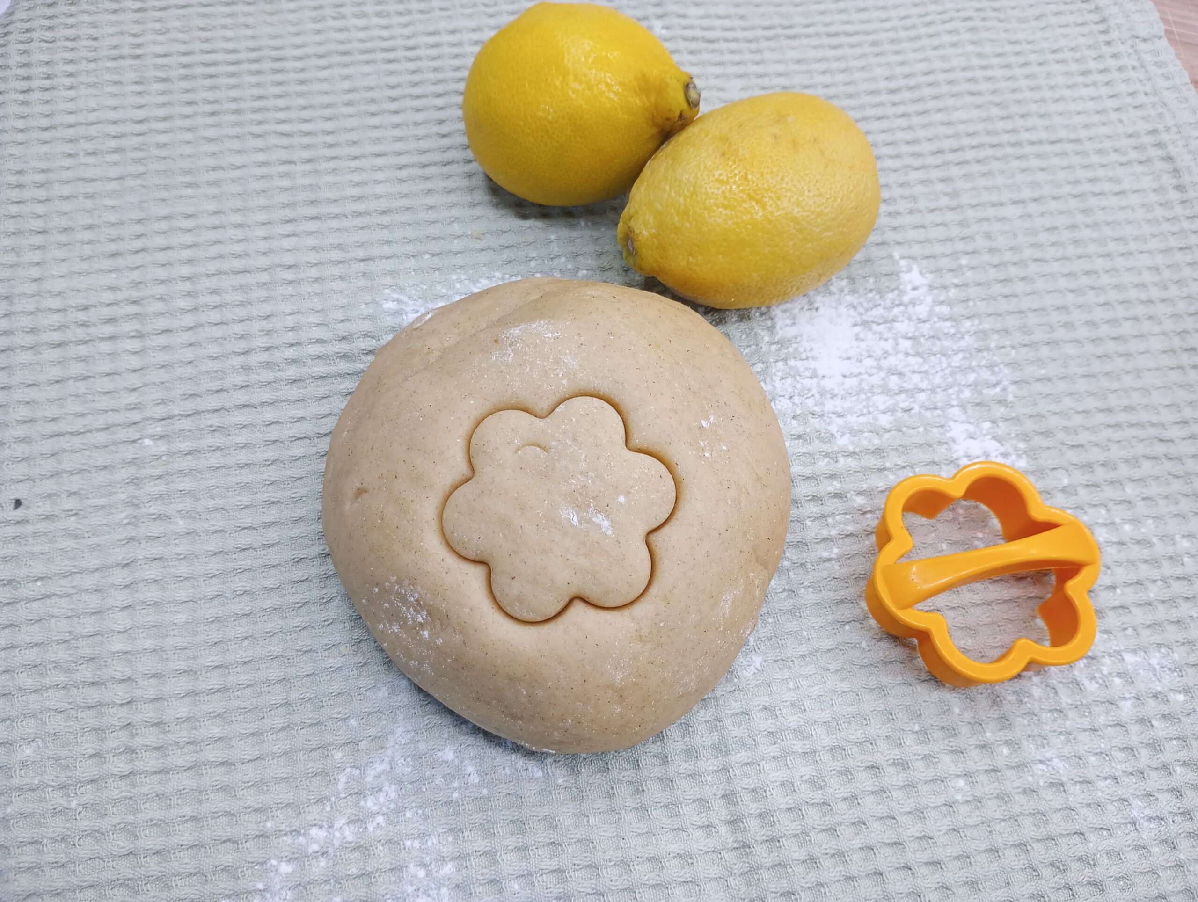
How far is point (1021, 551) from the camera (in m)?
0.26
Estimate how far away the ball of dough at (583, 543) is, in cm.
26.3
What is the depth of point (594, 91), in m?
0.28
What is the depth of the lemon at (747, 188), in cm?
29.9
